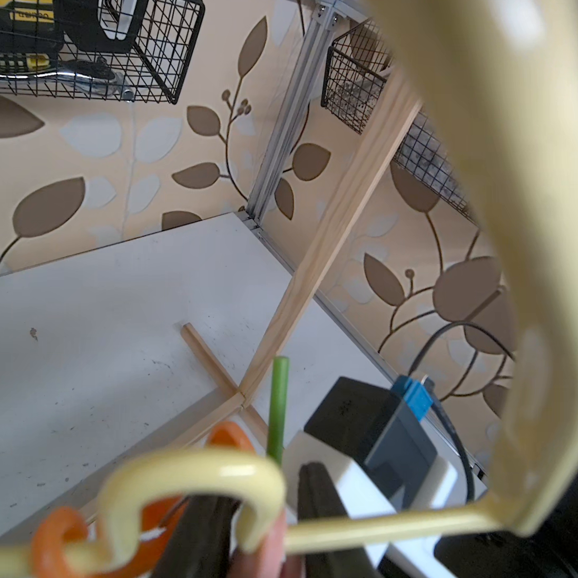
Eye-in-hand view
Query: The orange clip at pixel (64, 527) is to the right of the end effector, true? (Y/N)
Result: N
